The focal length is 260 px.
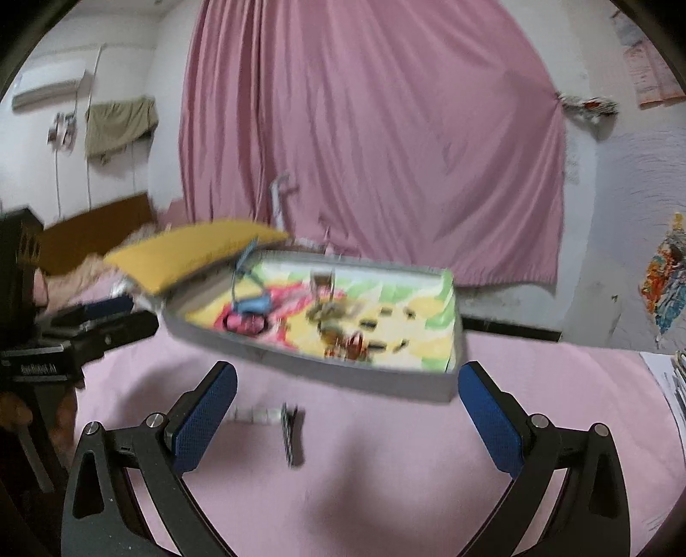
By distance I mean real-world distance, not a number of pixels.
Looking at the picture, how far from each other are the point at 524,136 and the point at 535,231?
18.02 inches

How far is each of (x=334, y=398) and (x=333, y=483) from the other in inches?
3.21

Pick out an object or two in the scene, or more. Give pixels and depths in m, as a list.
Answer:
- small hair clip [288,430]: 0.183 m
- blue strap [253,306]: 0.333 m
- sheet [386,493]: 0.136 m

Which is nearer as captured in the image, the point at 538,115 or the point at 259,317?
the point at 259,317

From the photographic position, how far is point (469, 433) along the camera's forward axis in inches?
6.82

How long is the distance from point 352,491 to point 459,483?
76 millimetres

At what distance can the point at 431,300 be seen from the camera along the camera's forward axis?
370 millimetres

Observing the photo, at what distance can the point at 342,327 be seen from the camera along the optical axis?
0.312m

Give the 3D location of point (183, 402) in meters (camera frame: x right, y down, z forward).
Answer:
(-0.054, 0.038, 0.071)

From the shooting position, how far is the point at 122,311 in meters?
0.184

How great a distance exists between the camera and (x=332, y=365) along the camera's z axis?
0.213 metres

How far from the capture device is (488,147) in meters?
0.937

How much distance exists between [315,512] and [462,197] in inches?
50.18

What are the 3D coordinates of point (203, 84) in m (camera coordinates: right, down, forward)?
(-1.000, -1.444, 1.229)

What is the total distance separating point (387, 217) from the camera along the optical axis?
1.307 metres

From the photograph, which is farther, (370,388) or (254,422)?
(370,388)

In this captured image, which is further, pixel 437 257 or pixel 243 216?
pixel 243 216

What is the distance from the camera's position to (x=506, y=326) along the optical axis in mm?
1299
